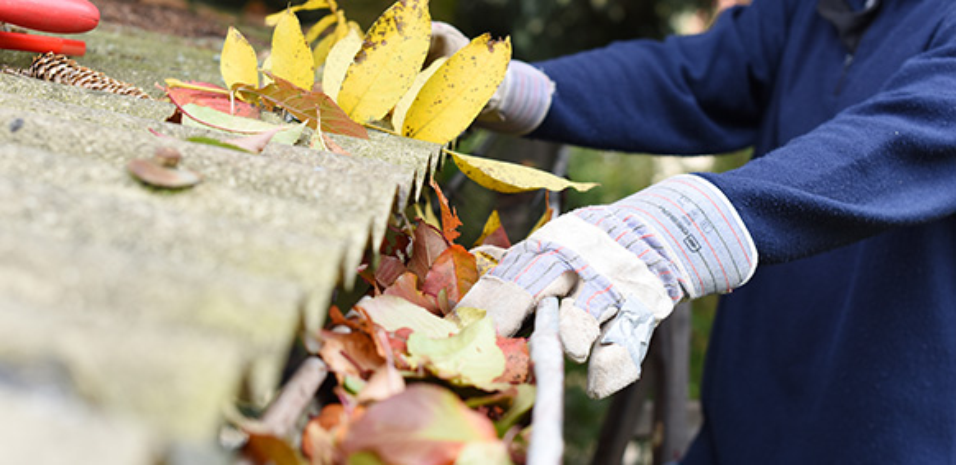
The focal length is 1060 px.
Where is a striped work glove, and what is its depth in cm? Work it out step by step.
Location: (620, 273)
Opposite edges: (495, 322), (741, 224)
Apparent size = √((741 − 495)² + (322 − 224)²) = 265 px
Real size ≈ 21.3 cm
Distance = focal length × real size / apparent size = 1060 × 21.3 / 265 = 85.2 cm
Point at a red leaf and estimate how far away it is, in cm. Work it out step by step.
Location: (307, 107)
Opposite edges: (239, 87), (367, 132)
Apparent size = √((367 − 239)² + (132 − 87)²) = 136 px
Real size ≈ 11.5 cm
Distance = focal length × real size / apparent size = 1060 × 11.5 / 136 = 89.6 cm
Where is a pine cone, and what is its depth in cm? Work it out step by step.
Location: (78, 76)
Opposite edges: (32, 64), (150, 97)
Apparent size = √((150 − 32)² + (97 − 64)²) = 123 px
Real size ≈ 11.2 cm
Distance = focal length × real size / apparent size = 1060 × 11.2 / 123 = 96.5 cm
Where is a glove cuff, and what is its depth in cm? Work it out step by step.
Location: (697, 232)
Opposite edges: (651, 186), (746, 281)
Apparent size = √((746 − 651)² + (281 − 186)²) = 134 px
Real size ≈ 11.5 cm
Distance = focal length × real size / apparent size = 1060 × 11.5 / 134 = 91.0 cm
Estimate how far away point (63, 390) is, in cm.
52.5
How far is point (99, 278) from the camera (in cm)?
56.9
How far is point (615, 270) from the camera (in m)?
0.846
